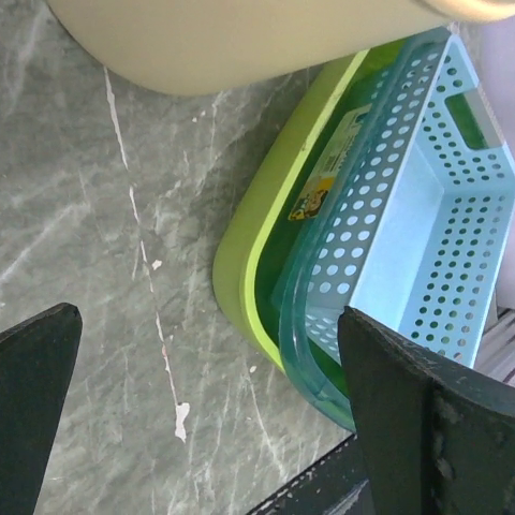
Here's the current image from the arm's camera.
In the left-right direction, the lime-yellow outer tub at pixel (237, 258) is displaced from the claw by 1.4 centimetres right.
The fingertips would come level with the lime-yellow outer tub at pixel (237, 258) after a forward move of 13.2 centimetres.
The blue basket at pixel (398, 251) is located 40.8 centimetres from the end effector's fingertips.
